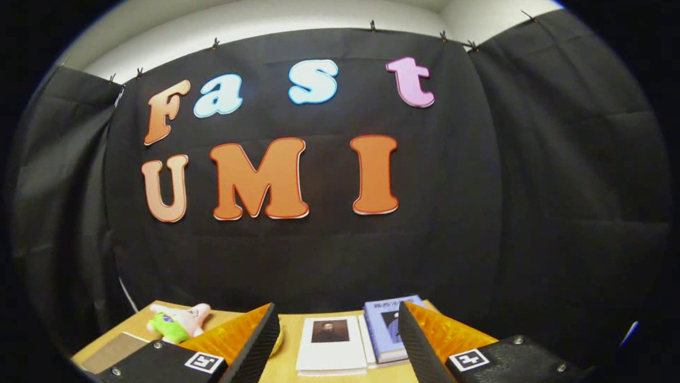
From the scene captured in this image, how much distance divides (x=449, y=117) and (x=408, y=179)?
0.360 metres

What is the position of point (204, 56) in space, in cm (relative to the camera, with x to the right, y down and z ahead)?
(-65.3, -77.6, 79.6)

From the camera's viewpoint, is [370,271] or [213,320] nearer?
[213,320]

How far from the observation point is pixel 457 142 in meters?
0.829

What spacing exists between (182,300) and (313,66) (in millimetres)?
1292

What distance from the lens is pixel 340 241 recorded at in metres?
0.806

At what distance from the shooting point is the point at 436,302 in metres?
0.808

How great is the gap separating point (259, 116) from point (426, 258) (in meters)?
0.887

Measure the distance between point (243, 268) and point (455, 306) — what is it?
0.919 m

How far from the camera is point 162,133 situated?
2.552 feet

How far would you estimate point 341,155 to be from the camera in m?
0.805

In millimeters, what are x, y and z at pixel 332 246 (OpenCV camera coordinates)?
(-28, 223, 805)

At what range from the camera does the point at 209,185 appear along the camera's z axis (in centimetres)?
78.1

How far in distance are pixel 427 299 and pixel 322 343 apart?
0.543m

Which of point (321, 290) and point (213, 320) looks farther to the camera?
point (321, 290)

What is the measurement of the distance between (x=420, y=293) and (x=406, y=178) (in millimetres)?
530

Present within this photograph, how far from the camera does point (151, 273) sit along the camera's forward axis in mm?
753

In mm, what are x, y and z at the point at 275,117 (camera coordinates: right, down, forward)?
(-238, -316, 796)

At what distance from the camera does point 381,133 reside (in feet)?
2.667

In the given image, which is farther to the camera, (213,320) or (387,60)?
(387,60)

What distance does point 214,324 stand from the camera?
55.7 cm
